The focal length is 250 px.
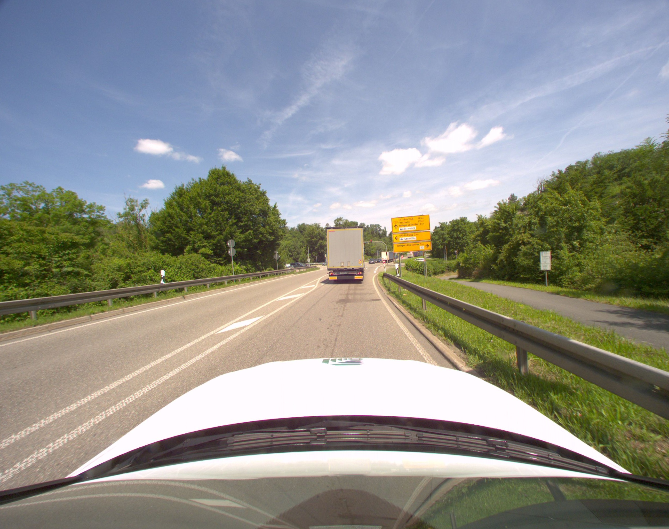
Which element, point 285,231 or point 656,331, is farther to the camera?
point 285,231

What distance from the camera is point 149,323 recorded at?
6713 mm

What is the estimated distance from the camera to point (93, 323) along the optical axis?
271 inches

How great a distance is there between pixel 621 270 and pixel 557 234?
5873 millimetres

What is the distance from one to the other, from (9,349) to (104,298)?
3428 mm

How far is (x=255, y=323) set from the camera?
6.39 m

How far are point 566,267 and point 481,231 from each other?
15.9 meters

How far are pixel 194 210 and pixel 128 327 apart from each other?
17.7m

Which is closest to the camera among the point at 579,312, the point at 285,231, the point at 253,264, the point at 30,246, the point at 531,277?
the point at 579,312

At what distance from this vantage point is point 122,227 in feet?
120

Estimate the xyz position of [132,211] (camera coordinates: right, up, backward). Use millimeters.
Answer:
(-29112, 7170, -35269)

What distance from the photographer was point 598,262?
37.2 feet

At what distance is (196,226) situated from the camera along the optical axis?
20.2m

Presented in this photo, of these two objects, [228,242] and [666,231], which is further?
[228,242]

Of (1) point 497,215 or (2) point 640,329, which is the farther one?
(1) point 497,215

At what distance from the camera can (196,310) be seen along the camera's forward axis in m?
8.30

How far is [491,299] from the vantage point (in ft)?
27.8

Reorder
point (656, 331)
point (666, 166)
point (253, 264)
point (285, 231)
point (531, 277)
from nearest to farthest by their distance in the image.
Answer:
point (656, 331)
point (666, 166)
point (531, 277)
point (253, 264)
point (285, 231)

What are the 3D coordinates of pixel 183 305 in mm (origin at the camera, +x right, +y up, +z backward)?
(-5847, -1590, -9388)

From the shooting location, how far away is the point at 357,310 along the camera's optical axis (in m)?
8.01

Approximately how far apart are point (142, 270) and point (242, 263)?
1316 cm

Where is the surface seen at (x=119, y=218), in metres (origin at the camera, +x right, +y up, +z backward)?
(-32.06, 6.42, -36.58)

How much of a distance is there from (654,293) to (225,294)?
1679cm
